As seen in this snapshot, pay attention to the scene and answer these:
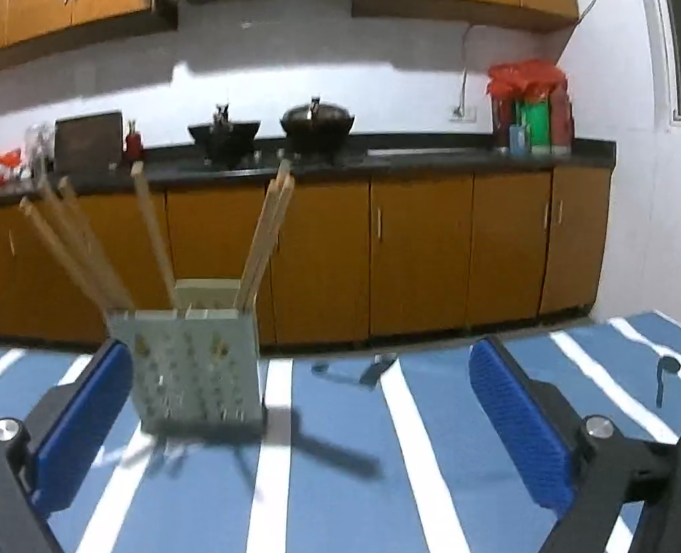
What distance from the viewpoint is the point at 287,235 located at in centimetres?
152.0

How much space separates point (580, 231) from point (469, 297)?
63.2cm

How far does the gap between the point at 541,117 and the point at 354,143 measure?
99.5cm

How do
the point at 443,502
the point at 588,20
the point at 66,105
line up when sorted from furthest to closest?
the point at 66,105 → the point at 588,20 → the point at 443,502

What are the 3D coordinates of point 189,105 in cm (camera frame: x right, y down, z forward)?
(-75.2, -85.3, 182.7)

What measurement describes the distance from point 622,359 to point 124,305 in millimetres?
602

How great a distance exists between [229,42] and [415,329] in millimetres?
1637

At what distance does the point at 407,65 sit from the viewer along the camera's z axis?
6.170ft

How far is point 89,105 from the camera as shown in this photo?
1749mm

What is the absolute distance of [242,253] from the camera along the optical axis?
1.52 meters

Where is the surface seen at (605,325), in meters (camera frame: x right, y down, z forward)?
(0.426, 0.090, 0.554)

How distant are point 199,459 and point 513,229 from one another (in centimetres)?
157.8

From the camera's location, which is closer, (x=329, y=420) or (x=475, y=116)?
(x=329, y=420)

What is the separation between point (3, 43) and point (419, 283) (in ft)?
7.53

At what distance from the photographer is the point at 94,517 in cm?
25.4

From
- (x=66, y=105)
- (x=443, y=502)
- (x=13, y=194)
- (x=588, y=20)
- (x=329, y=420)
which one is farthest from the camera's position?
(x=66, y=105)

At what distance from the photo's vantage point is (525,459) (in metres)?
0.08

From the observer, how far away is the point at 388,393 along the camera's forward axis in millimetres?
454

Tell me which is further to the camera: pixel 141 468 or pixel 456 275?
pixel 456 275

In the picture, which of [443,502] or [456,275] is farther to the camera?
[456,275]

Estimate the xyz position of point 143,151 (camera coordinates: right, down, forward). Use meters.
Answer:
(-1.007, -0.630, 1.858)

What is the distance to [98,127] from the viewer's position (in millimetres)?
1753

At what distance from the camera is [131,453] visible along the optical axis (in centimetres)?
33.7
